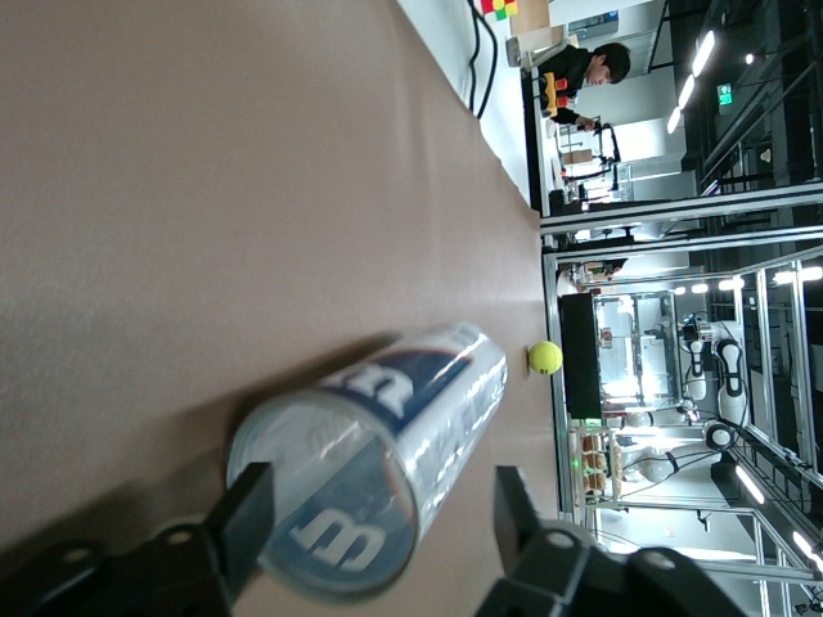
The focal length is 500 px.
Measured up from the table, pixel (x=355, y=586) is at 46 mm.
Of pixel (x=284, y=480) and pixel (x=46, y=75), pixel (x=284, y=480) is higher.
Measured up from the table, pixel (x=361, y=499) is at 45 mm.
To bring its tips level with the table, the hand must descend 63 mm.
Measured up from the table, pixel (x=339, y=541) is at 40 mm.
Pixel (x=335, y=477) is 35 mm above the table.
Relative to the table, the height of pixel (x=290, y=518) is 22 mm.
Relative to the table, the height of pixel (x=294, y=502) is 23 mm.
